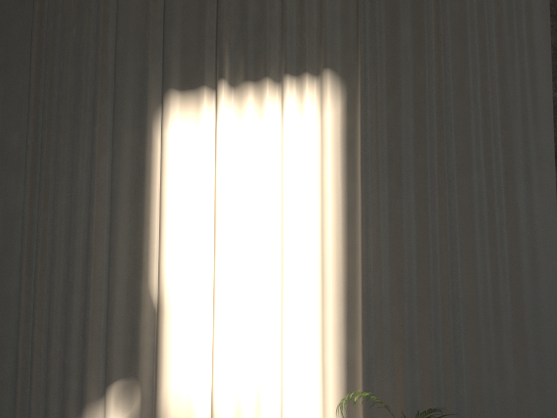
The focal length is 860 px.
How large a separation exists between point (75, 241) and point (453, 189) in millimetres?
3709

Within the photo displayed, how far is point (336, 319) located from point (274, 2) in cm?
316

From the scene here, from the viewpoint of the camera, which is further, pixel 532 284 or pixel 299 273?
pixel 299 273

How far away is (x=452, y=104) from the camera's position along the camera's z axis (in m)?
7.90

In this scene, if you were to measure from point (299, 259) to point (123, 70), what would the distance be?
275cm

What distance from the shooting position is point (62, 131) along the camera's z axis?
8.96 meters

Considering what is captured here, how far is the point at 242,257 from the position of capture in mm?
8082

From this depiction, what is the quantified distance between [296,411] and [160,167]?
2.79 metres

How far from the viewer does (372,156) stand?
7.97 m

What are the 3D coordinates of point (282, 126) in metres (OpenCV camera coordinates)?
(0.03, -0.76, 8.26)

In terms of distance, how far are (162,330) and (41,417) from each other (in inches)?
63.2

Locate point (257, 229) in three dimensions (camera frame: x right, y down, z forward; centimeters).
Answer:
(-20, 20, 811)

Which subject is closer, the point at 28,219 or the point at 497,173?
the point at 497,173

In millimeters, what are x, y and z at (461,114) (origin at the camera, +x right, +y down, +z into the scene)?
(1582, -803, 7824)

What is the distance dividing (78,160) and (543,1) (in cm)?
457

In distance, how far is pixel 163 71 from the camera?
877cm

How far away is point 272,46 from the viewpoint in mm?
8519

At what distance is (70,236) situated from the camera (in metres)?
8.66

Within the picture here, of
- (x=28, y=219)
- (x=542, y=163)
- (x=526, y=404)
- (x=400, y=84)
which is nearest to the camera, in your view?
(x=526, y=404)

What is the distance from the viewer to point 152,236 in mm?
8437

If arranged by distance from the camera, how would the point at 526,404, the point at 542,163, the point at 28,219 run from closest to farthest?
the point at 526,404, the point at 542,163, the point at 28,219

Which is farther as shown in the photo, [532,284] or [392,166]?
[392,166]

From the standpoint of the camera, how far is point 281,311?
785 centimetres
